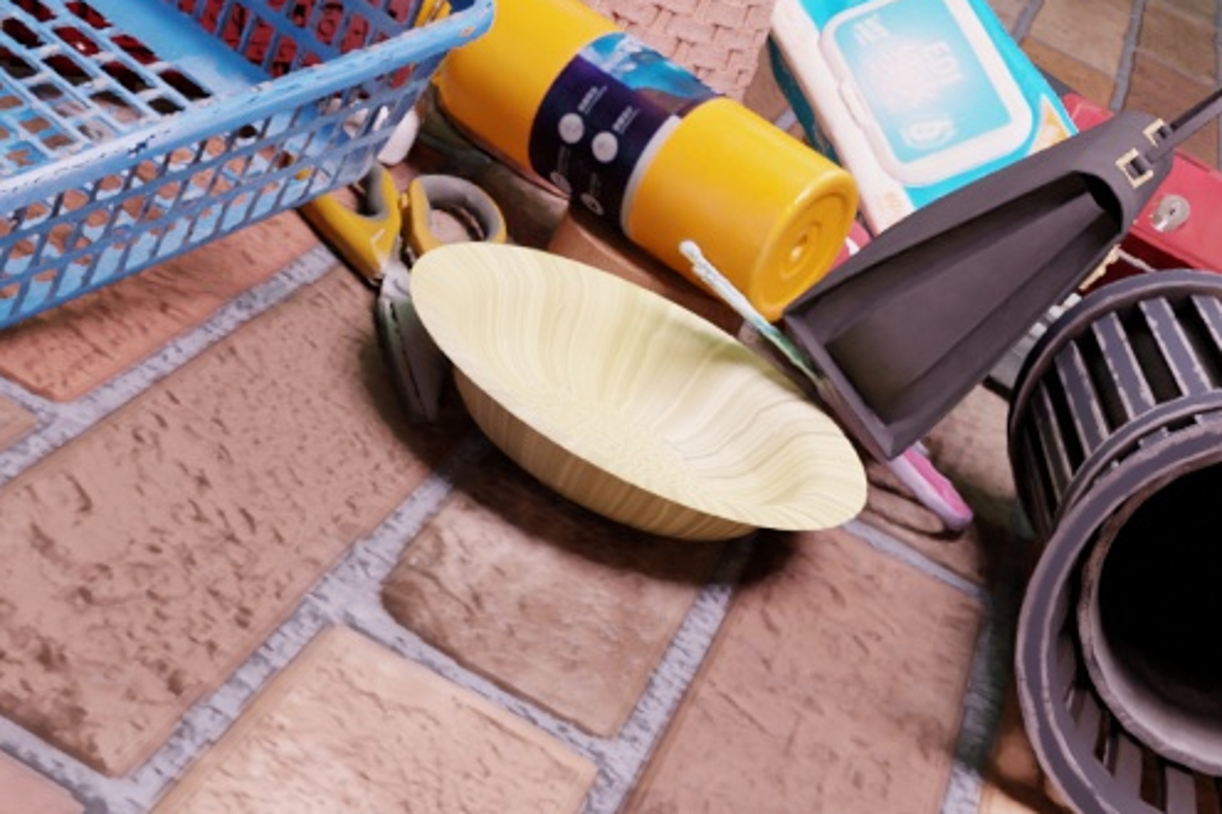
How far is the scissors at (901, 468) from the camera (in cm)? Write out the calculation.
Edge pixels: (689, 240), (969, 527)
True span across the view ≈ 16.3 cm
Apparent span = √((969 - 689)² + (527 - 240)²) = 401 px
Focal length ≈ 2270 px
Depth = focal length · true span / apparent span = 2270 · 16.3 / 401 = 92.3 cm
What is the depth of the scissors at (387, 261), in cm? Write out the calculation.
Edge pixels: (323, 196), (438, 417)
True span across the view ≈ 9.9 cm
Apparent span = √((438 - 323)² + (417 - 196)²) = 249 px
Depth = focal length · true span / apparent span = 2270 · 9.9 / 249 = 90.3 cm
